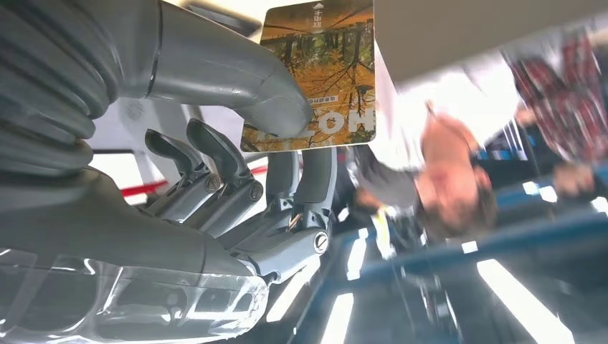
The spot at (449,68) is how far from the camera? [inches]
The camera sees the spot at (449,68) at a depth of 10.3 in.
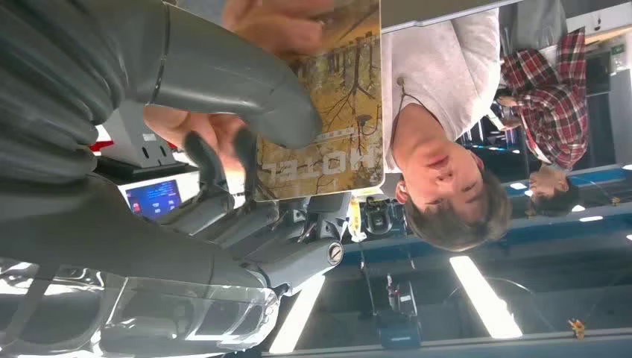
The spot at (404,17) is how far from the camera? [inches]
The camera sees the spot at (404,17) at a depth of 8.7 in.
